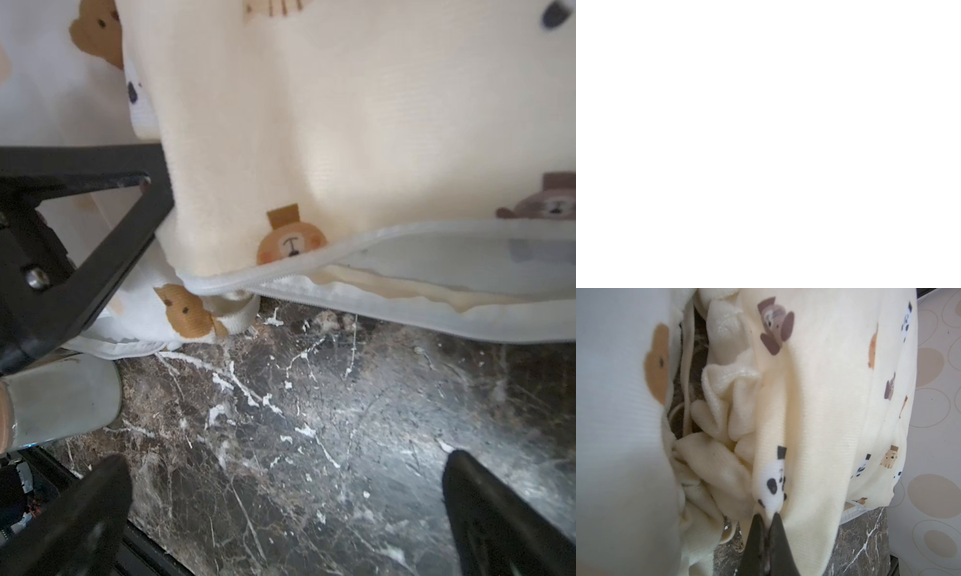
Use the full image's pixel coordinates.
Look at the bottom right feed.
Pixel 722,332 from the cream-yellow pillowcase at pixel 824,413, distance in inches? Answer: 2.8 in
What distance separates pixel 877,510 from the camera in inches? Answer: 16.1 in
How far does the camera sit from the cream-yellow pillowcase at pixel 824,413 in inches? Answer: 3.4 in
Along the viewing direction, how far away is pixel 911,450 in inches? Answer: 18.6 in
